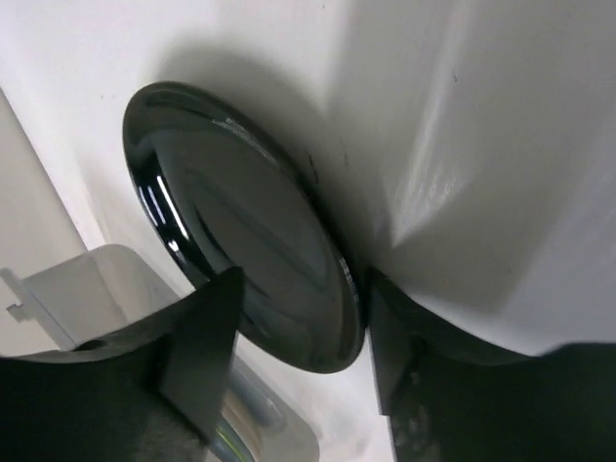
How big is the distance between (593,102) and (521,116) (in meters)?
0.014

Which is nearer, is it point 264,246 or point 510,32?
point 510,32

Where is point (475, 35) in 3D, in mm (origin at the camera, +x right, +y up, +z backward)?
(37, 43, -82)

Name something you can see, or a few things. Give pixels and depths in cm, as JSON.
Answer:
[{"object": "black plate", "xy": [242, 241], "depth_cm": 18.7}]

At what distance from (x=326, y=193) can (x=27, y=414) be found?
0.109 metres

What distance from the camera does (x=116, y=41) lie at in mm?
183

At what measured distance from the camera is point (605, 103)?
7.4cm

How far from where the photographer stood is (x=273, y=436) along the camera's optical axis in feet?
1.177

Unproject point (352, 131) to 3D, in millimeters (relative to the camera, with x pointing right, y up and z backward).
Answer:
(14, 31, -119)

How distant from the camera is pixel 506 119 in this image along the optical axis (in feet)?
0.287

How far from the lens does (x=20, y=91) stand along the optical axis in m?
0.328

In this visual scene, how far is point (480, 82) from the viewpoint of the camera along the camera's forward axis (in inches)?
3.42

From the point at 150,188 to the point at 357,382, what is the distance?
0.154 m

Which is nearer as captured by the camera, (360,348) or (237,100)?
(237,100)

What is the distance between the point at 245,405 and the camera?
0.369m

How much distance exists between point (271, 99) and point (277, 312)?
0.359 feet

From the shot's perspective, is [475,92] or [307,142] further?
[307,142]

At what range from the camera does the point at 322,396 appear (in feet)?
0.831
